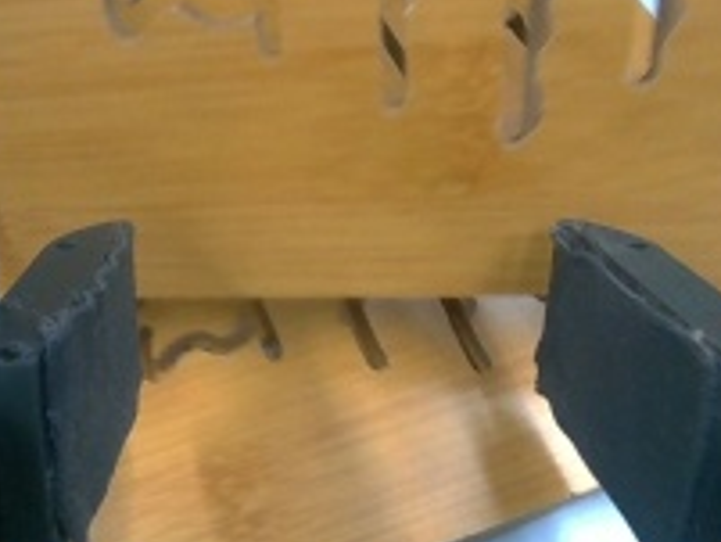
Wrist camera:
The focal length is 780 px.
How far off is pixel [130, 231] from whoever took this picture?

9 cm

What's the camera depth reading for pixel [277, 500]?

11 cm

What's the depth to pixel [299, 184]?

9 cm

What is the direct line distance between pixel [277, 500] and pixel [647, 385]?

5 cm

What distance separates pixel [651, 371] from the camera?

10 cm

